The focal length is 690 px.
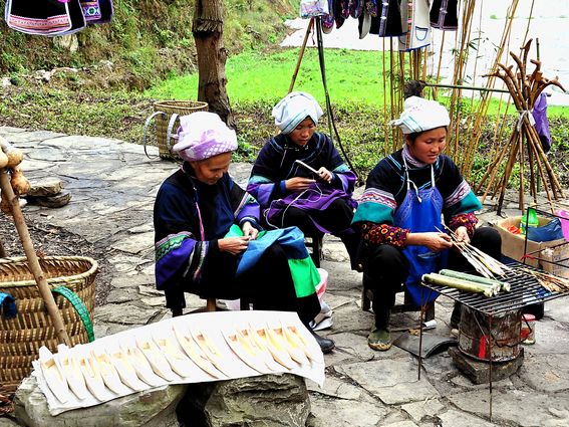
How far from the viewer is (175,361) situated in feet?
10.2

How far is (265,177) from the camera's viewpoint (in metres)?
4.98

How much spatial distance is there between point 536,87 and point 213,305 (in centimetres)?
372

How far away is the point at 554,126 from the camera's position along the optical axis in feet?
34.0

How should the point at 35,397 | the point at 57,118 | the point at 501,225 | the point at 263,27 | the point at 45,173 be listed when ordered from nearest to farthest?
the point at 35,397
the point at 501,225
the point at 45,173
the point at 57,118
the point at 263,27

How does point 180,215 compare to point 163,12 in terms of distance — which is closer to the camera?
point 180,215

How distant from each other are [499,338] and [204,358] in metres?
1.61

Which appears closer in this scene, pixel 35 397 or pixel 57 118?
pixel 35 397

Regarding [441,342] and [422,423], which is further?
[441,342]

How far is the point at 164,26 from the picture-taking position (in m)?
19.6

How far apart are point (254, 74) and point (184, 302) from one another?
13.2 meters

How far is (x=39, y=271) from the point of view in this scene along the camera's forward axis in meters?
3.16

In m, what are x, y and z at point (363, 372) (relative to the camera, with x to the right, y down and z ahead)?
(0.44, 0.89, 3.90)

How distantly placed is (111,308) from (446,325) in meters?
2.26

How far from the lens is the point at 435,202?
13.8ft

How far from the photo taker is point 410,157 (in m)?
4.19

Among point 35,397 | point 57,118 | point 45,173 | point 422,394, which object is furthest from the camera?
point 57,118

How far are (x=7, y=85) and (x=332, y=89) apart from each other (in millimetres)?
6518

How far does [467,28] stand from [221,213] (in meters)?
3.70

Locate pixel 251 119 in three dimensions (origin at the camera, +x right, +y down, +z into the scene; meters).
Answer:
(-0.54, -1.55, 11.36)

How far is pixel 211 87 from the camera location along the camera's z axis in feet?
30.6

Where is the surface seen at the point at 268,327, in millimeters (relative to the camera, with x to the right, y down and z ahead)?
(-78, 551, 3366)

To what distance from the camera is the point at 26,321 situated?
332cm
